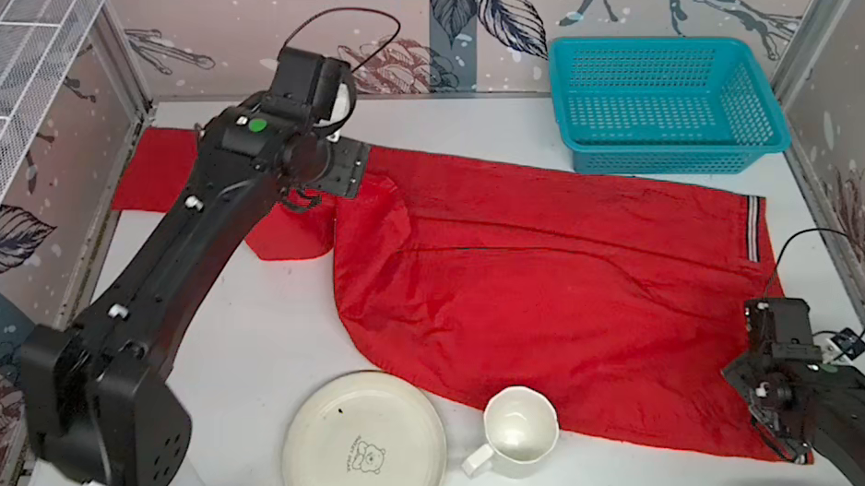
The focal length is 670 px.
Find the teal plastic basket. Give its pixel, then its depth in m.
(690, 103), 1.240 m
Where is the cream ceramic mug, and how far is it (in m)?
(522, 424), 0.817 m
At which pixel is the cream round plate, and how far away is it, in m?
(364, 457), 0.832 m
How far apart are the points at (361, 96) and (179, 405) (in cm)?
86.2
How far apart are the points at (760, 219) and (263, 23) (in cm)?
88.8
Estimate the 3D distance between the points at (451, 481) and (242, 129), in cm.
51.4
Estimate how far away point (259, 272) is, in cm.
101.7
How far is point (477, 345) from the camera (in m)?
0.92
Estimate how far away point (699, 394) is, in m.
0.87
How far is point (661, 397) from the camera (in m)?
0.86
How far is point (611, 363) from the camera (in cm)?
89.2
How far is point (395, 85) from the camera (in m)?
1.29
